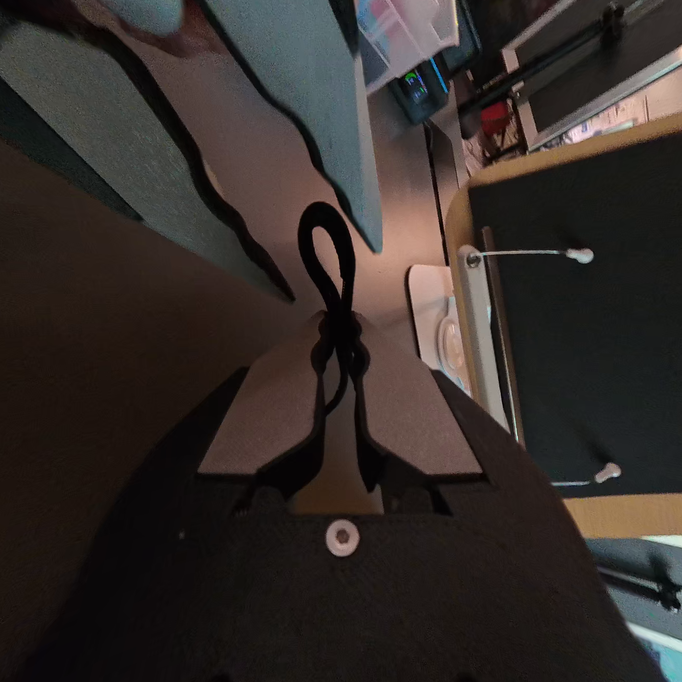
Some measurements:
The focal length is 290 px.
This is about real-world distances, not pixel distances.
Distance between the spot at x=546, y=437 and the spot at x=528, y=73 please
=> 693 millimeters
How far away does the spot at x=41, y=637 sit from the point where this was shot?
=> 108 millimeters
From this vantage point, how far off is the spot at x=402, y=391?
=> 86 millimeters
